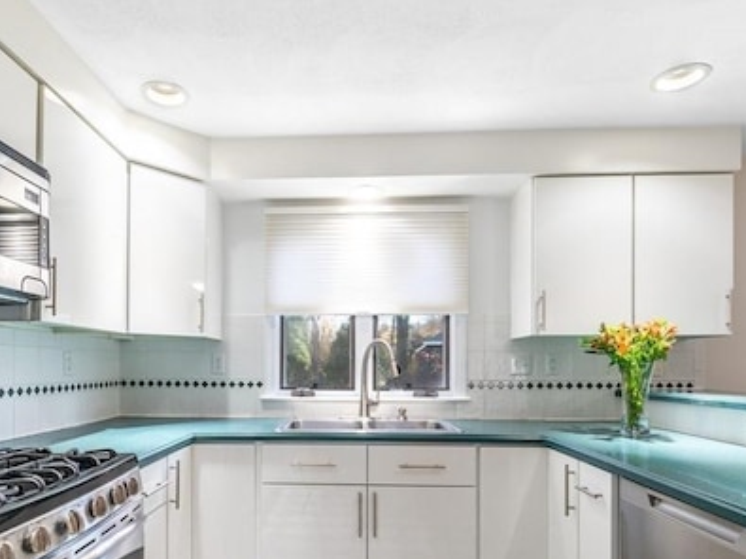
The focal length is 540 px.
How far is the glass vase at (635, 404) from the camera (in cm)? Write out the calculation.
Endpoints: (637, 363), (637, 437)
Actual size ≈ 29.7 cm
Size in the image = 437 - 363 = 74 px
Distance = focal length · actual size / size in the image = 540 · 29.7 / 74 = 216.7 cm
